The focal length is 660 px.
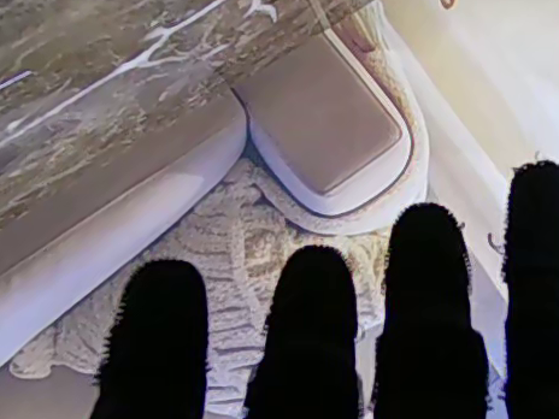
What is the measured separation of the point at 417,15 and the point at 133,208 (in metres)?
0.26

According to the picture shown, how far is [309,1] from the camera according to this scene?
40.4 centimetres

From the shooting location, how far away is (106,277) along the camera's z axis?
0.51 metres

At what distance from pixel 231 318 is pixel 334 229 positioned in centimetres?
9.5

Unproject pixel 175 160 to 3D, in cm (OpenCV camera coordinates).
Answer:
(-7.1, -3.5, 49.1)

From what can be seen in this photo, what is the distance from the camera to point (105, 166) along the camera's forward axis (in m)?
0.49

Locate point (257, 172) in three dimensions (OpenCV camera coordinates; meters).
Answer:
(-0.014, -0.027, 0.500)

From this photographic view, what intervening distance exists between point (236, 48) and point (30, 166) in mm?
136

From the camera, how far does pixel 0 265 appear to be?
0.50 metres

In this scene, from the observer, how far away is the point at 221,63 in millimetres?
424

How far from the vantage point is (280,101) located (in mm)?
497

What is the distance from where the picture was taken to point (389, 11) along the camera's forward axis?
0.51m

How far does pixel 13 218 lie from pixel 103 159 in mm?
77

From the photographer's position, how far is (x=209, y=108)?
497 mm

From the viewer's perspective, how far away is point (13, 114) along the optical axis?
0.32 meters

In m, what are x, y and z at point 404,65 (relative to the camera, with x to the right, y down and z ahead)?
(0.097, -0.111, 0.496)

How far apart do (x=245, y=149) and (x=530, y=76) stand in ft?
0.74

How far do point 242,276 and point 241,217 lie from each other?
44mm
